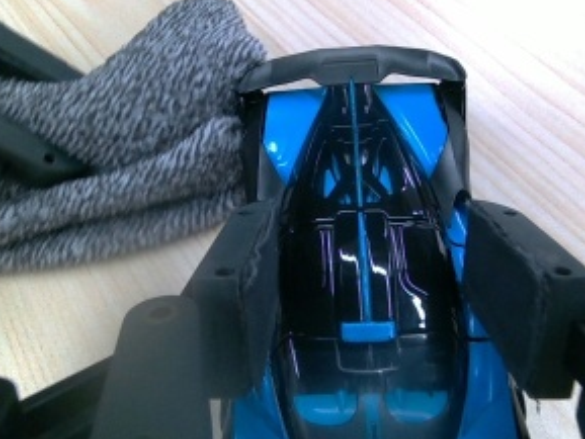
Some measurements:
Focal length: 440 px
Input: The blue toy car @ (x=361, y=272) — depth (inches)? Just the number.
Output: 3.4
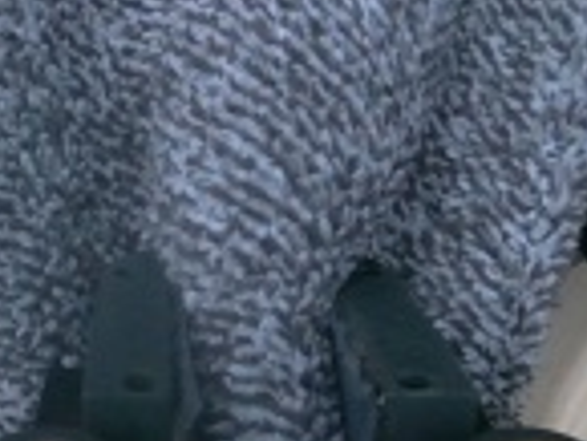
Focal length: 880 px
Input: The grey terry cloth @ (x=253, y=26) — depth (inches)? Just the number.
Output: 3.7
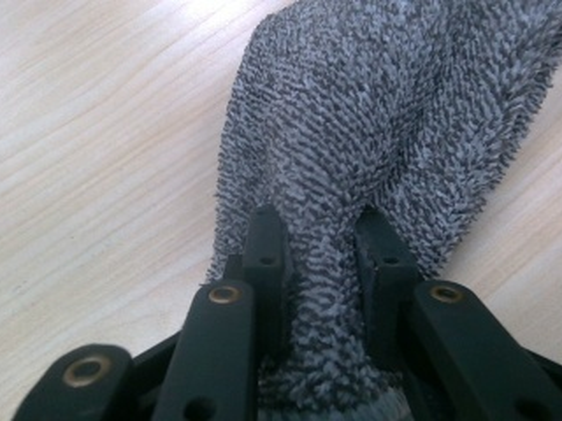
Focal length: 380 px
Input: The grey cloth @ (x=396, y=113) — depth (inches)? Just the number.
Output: 3.7
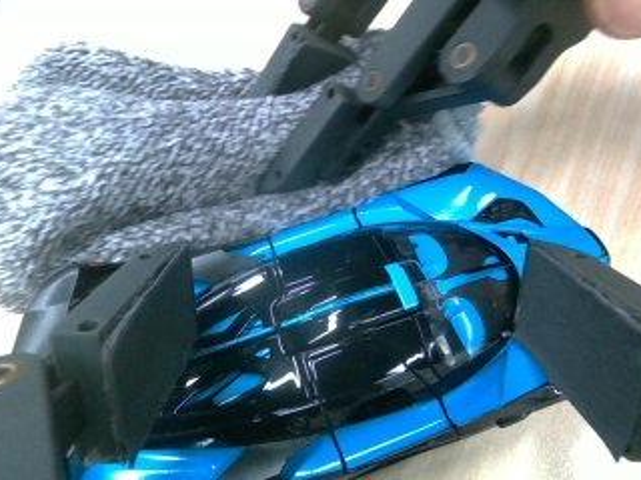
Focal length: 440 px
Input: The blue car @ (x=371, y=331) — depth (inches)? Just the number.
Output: 3.4
